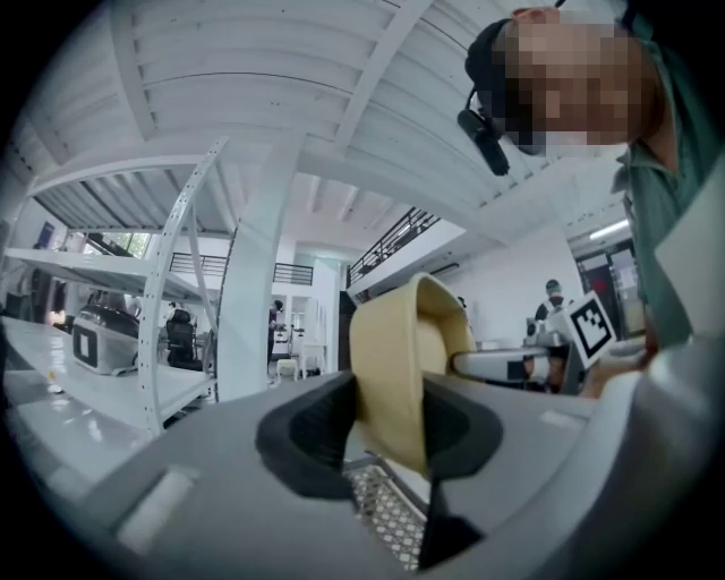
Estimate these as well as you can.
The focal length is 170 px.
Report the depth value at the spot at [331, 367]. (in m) 2.51 meters
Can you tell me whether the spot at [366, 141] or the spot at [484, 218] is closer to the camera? the spot at [366, 141]
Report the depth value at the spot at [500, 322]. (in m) 2.71 meters
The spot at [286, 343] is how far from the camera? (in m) 4.53 meters
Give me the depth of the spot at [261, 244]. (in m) 0.82 meters
